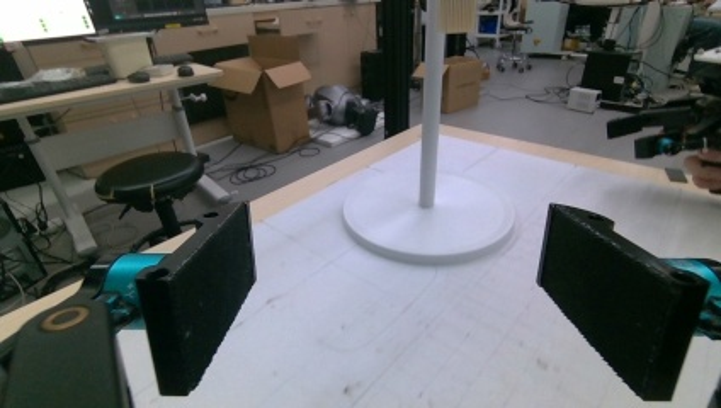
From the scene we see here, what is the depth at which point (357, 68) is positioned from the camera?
316.0 centimetres

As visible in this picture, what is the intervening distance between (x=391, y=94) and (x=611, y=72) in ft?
6.659

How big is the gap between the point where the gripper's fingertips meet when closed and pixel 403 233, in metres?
0.299

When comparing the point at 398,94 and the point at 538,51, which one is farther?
the point at 538,51

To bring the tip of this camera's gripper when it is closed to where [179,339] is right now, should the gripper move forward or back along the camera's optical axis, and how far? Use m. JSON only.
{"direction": "back", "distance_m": 0.048}

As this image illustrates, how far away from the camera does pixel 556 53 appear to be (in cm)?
462.0

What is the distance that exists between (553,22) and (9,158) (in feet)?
17.424

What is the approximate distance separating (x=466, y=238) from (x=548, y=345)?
0.135m

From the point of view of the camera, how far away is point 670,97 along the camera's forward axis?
2785 millimetres

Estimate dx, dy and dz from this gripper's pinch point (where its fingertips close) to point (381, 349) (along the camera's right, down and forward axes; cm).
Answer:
(0.7, 10.7, 17.7)

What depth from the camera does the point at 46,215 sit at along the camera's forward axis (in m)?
1.713

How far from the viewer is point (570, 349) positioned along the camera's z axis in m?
0.281

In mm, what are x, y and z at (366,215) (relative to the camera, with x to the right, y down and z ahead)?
(7, 13, 446)

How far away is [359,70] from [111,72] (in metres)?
2.108

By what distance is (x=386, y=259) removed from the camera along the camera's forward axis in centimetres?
38.9

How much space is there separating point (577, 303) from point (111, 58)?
5.663 ft

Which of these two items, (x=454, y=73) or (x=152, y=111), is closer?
(x=152, y=111)

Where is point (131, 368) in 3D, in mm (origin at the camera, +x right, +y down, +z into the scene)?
(-179, 128, 287)

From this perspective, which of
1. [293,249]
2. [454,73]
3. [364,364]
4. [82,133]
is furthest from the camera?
[454,73]

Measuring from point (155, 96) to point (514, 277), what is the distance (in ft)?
7.859

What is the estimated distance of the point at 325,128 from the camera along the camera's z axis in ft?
8.586

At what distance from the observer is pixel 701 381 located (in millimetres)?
251

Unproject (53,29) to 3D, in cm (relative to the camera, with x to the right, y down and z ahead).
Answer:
(-111.2, -63.2, 132.7)

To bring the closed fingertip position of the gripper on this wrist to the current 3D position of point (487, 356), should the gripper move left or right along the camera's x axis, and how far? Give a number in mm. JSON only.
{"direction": "right", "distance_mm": 87}

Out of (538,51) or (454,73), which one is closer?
(454,73)

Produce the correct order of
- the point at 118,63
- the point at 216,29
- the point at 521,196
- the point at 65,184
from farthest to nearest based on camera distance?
the point at 216,29 → the point at 65,184 → the point at 118,63 → the point at 521,196

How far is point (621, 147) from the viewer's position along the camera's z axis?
7.089 ft
